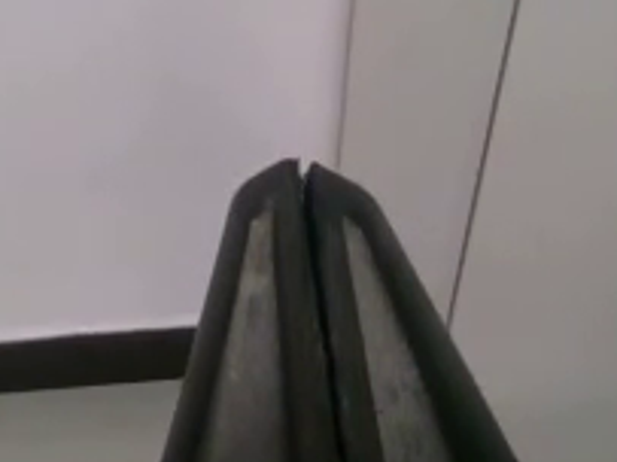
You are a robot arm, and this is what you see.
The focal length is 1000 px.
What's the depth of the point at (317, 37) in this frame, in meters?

0.699 m

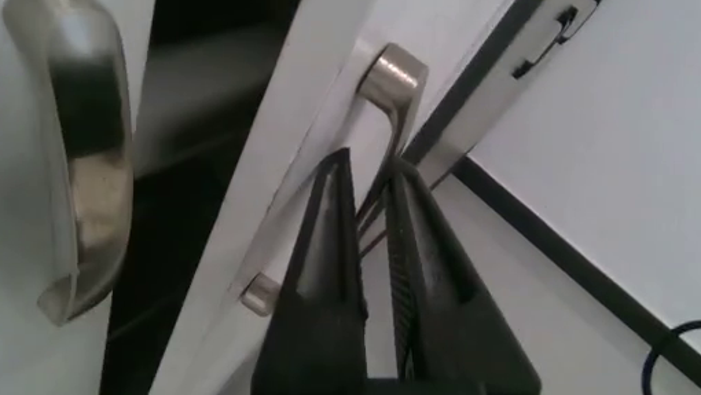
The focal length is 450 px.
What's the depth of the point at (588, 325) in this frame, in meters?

1.150 m

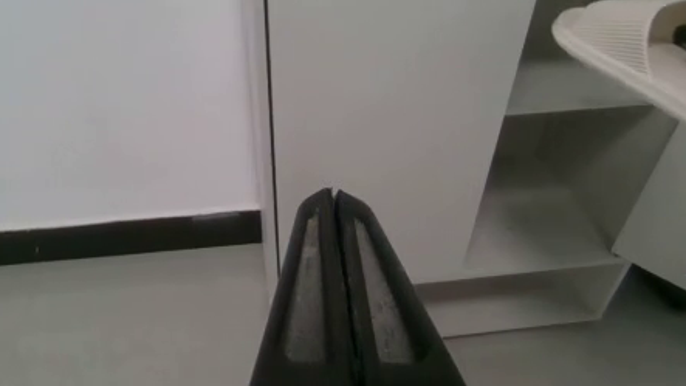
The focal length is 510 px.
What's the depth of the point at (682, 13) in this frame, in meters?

0.346 m

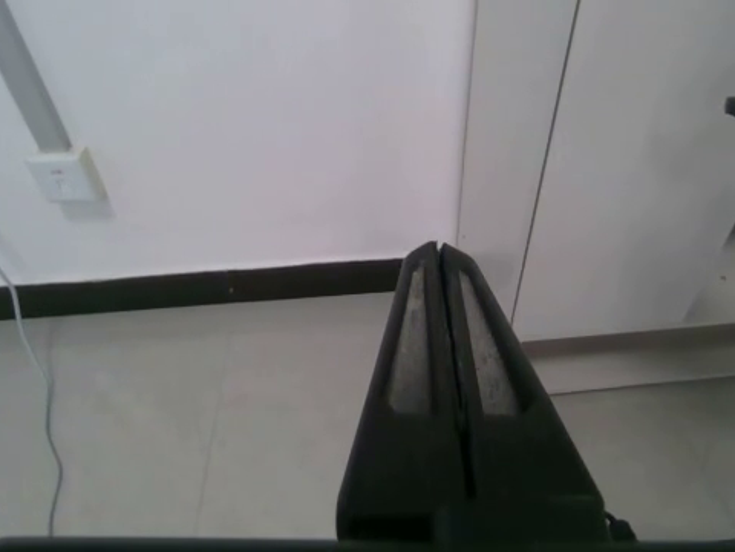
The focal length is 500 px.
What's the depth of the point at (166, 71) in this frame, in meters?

0.579 m

